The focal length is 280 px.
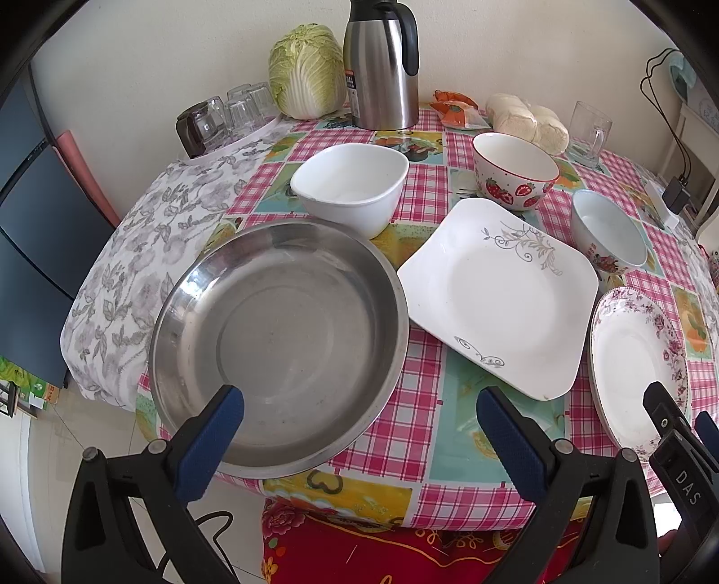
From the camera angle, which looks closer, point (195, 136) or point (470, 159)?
point (470, 159)

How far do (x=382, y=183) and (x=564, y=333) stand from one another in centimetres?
25.1

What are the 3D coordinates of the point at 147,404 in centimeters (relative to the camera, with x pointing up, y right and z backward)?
(-10.1, -21.9, -21.2)

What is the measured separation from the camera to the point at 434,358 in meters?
0.210

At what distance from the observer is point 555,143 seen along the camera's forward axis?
0.321m

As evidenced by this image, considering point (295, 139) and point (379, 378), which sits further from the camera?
point (295, 139)

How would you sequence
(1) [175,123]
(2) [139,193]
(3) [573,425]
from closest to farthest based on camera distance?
1. (3) [573,425]
2. (1) [175,123]
3. (2) [139,193]

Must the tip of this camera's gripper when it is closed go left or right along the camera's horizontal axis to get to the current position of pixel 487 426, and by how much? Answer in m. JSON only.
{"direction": "right", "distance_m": 0.052}

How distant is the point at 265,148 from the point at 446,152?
0.320m

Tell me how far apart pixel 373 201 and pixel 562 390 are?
0.213 meters

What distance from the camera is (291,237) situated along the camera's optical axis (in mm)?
265

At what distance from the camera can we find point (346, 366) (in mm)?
213

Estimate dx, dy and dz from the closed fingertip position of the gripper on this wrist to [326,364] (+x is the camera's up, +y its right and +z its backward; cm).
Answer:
(-1.0, -2.5, -8.6)

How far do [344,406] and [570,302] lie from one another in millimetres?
221

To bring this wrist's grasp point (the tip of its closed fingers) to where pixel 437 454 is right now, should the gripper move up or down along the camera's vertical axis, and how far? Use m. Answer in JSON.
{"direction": "down", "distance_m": 0.070}

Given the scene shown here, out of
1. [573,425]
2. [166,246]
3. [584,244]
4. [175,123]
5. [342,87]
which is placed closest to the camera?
[573,425]

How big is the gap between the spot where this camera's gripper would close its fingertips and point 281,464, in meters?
0.083

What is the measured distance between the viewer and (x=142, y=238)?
13.87 inches

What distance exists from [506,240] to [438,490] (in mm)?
238

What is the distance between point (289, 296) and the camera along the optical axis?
254 millimetres

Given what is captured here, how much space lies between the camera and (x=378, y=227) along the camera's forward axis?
267 mm

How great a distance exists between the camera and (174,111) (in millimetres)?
552

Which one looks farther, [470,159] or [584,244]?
[470,159]

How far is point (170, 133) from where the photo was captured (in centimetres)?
62.6

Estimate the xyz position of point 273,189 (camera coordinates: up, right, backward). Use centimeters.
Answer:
(16.5, -11.8, -34.8)

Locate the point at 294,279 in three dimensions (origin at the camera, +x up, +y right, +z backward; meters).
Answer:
(0.027, -0.062, -0.262)

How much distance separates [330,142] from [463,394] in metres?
0.419
